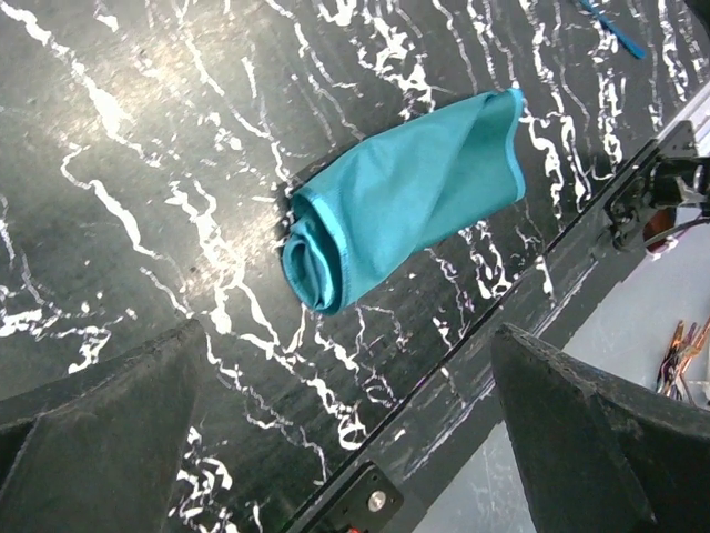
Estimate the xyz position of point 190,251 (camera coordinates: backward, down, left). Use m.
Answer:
(-0.343, -0.011, 0.118)

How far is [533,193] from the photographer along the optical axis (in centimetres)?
51.5

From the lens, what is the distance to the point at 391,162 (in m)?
0.397

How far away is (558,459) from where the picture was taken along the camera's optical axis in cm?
10.0

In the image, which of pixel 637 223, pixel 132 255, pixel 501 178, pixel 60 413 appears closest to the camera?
pixel 60 413

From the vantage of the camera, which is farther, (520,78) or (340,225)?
(520,78)

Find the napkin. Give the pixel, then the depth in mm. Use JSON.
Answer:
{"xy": [408, 189], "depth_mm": 403}

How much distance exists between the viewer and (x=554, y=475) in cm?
10.3

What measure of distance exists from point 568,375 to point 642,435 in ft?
0.087

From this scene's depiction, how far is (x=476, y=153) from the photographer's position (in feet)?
1.462

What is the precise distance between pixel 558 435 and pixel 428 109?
0.373 meters

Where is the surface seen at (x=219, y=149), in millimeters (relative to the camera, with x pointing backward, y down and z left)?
(-342, -83, 97)

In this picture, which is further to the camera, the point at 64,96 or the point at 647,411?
the point at 64,96

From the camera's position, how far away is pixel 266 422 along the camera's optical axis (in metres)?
0.395

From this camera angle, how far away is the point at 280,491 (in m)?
0.412

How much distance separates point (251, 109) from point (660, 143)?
550mm

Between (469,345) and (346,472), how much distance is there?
0.586 feet

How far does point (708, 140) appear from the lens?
0.680 metres
